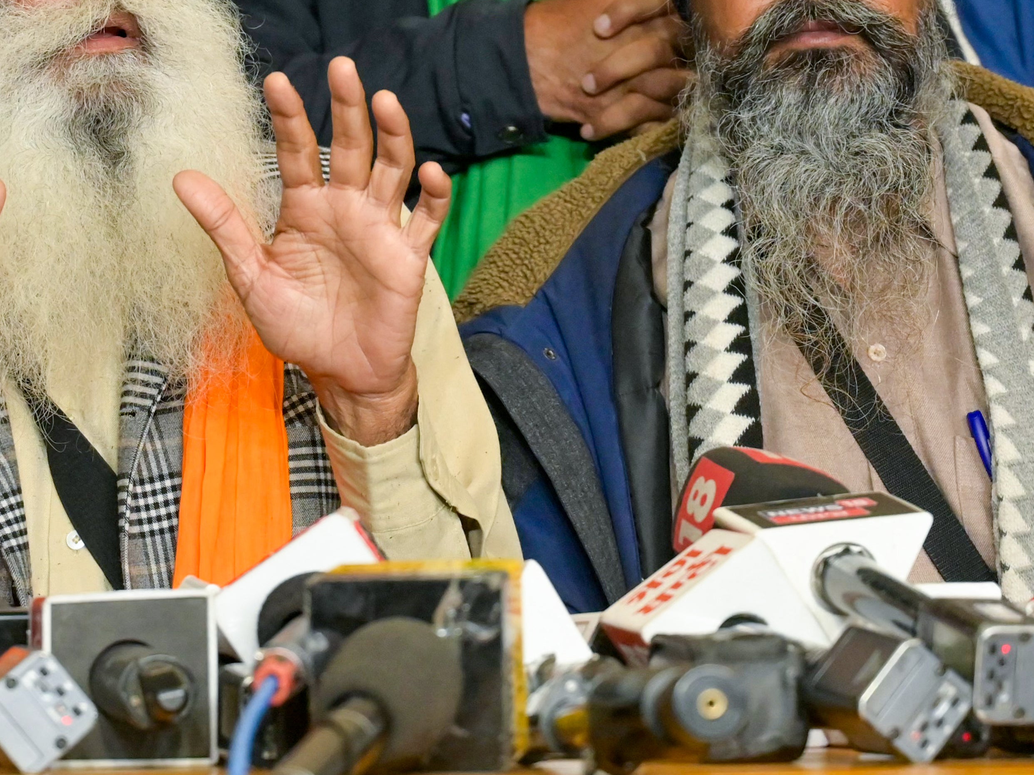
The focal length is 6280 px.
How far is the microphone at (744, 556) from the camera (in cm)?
307.1
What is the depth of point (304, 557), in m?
3.055
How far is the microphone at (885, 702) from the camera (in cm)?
296.0
